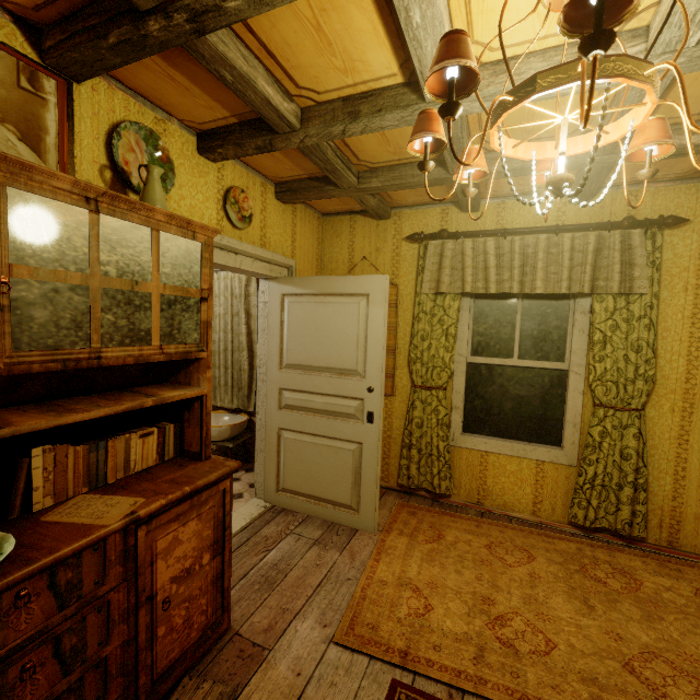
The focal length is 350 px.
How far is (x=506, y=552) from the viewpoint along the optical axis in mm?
2709

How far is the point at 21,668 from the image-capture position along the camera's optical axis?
3.53 feet

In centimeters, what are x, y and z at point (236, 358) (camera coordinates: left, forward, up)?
(140, 433, -10)

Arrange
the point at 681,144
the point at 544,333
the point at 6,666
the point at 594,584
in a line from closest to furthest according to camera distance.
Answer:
the point at 6,666 → the point at 681,144 → the point at 594,584 → the point at 544,333

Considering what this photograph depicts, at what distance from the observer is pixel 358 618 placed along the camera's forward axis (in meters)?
2.05

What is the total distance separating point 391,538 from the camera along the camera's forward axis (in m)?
2.83

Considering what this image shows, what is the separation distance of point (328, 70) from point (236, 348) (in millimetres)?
3237

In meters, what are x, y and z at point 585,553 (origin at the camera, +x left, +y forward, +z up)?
(-1.84, 2.73, -1.59)

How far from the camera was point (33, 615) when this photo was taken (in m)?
1.11

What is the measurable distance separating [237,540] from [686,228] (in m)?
4.20

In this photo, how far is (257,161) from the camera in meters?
2.64

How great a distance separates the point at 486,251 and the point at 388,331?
1171 mm

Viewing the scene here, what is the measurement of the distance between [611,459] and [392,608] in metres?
2.10

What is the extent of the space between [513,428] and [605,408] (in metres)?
0.74

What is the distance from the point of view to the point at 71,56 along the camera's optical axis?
1.47 m

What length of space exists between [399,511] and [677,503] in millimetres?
2193

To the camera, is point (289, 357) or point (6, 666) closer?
point (6, 666)

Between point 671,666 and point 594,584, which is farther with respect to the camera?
point 594,584

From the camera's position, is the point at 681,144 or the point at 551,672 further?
the point at 681,144

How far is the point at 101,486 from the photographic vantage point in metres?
1.58

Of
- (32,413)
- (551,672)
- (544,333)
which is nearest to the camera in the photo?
(32,413)

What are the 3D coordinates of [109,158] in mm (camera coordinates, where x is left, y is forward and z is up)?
(1227, 1789, 981)

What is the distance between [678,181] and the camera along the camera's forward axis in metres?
2.65
